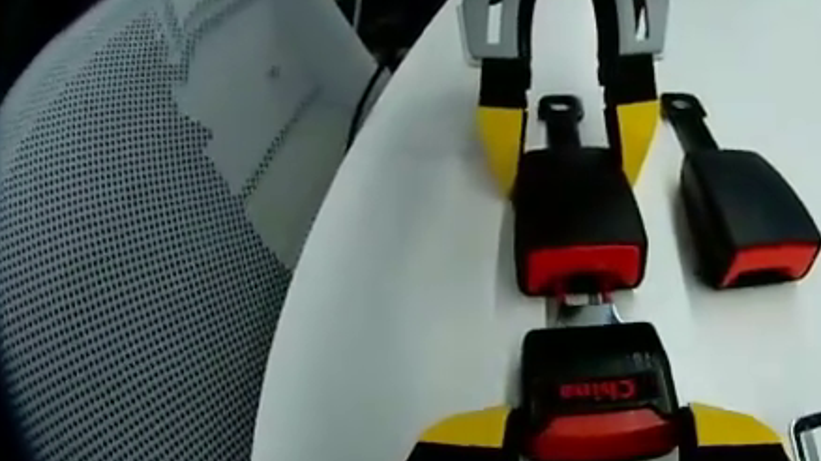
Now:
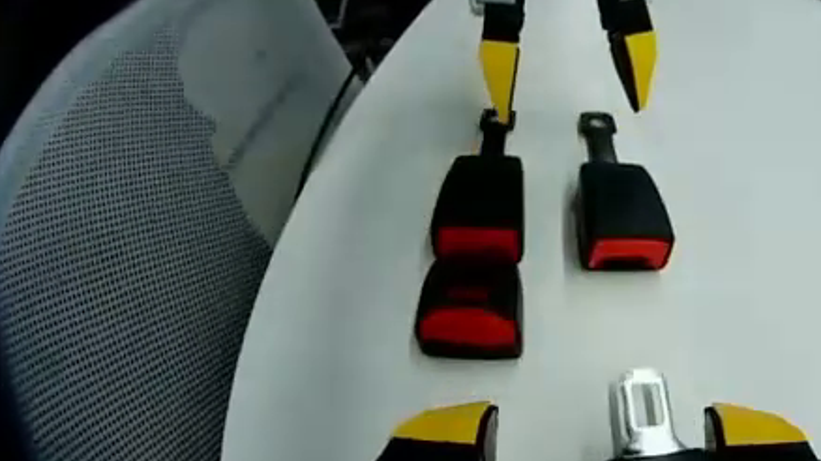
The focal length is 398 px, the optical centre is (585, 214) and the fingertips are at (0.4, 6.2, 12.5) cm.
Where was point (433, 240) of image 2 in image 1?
[519, 268]
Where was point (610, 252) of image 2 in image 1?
[749, 264]
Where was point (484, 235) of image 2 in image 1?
[593, 256]
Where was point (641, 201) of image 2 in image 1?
[773, 197]
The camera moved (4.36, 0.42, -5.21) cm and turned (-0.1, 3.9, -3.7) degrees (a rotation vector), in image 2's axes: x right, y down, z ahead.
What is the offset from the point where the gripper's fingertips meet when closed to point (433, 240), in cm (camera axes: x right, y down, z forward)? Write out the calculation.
Same point in image 1: (519, 268)
Lens distortion: too large to triangulate
Depth ≈ 19.9 cm
Right of the camera ≈ -8.0 cm
Down from the camera ≈ 1.4 cm
Offset = (right, down, depth) - fingertips = (-8.0, 1.4, 19.9) - (0.4, 6.2, 12.5) = (-8.4, -4.8, 7.4) cm
Would closing now pinch that exact spot? no
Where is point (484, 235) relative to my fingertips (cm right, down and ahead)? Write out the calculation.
Same point in image 1: (593, 256)
Lens distortion: small
Corrected for the turn = (593, 256) rotated by (0.1, -3.9, 3.7) degrees = (563, 255)
Disparity in x = 563 - 484 = 79 px
Pixels from centre = 563 - 585 = -22 px
Depth = (focal length × move right - pixels from centre × move ahead) / disparity = (398 × 4.36 - (-22) × (-5.21)) / 79 = (1735.28 - 114.62) / 79 = 1620.66 / 79 = 20.5 cm
Right of the camera = (x - centre x) × depth / focal length = (484 - 585) × 20.5 / 398 = -5.2 cm
Down from the camera = (y - centre y) × depth / focal length = (235 - 214) × 20.5 / 398 = 1.1 cm
Offset = (right, down, depth) - fingertips = (-5.2, 1.1, 20.5) - (0.4, 6.2, 12.5) = (-5.6, -5.1, 8.0) cm
Would closing now pinch that exact spot? no
